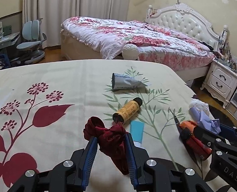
From where the camera stands, is the desk chair at (x=31, y=44) or the grey crumpled tube at (x=128, y=81) closer? the grey crumpled tube
From where the camera stands, is the dark red ribbon at (x=111, y=140) or the spot at (x=134, y=150) closer? the spot at (x=134, y=150)
From where the camera stands, is the flowered bedsheet at (x=45, y=83) or the yellow bottle at (x=128, y=111) closer? the yellow bottle
From where the camera stands, is the spot at (x=99, y=10) or the spot at (x=169, y=158) closer? the spot at (x=169, y=158)
